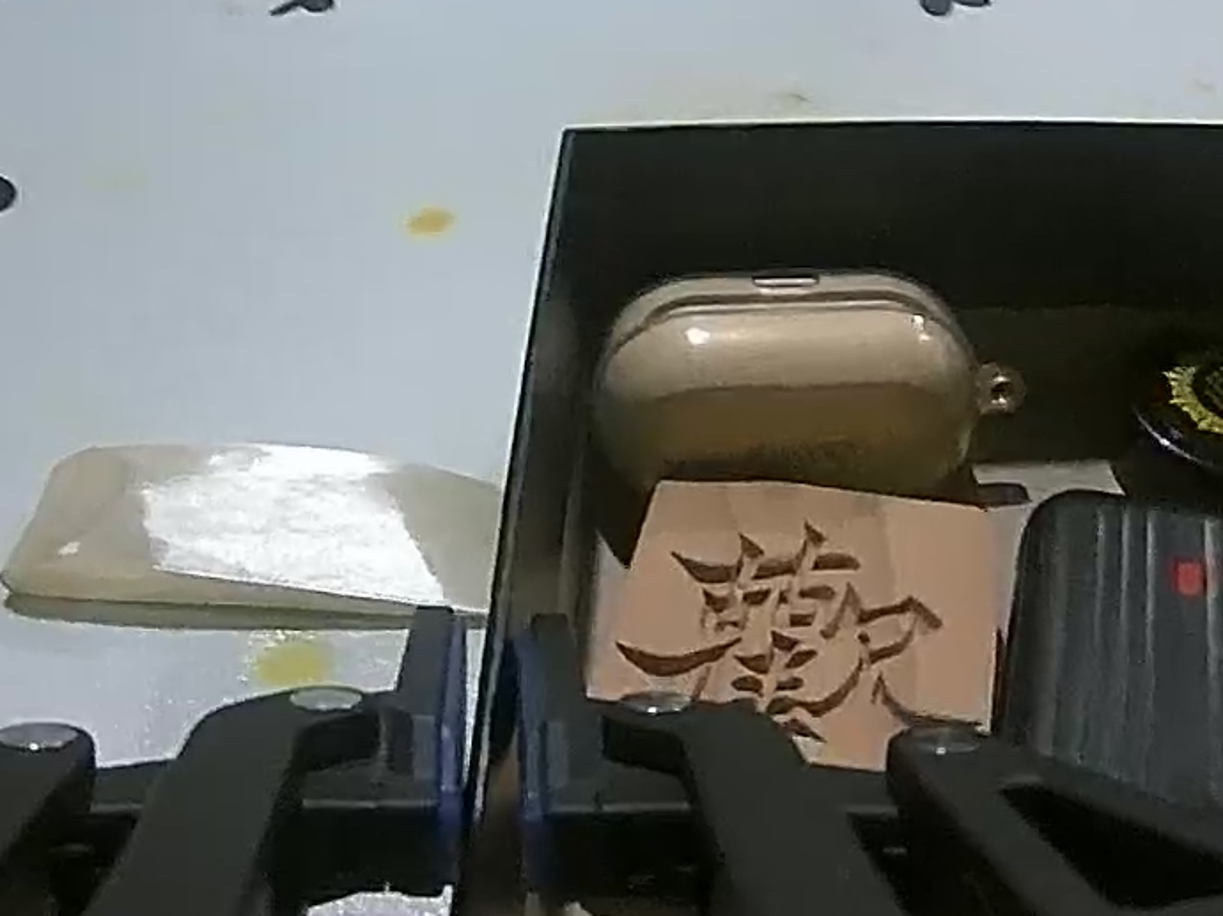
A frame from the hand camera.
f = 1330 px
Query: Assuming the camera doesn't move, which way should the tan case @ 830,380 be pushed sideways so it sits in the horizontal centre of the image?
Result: left
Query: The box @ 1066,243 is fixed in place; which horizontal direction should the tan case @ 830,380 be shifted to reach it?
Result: right
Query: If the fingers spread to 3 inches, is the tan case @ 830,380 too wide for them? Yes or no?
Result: no
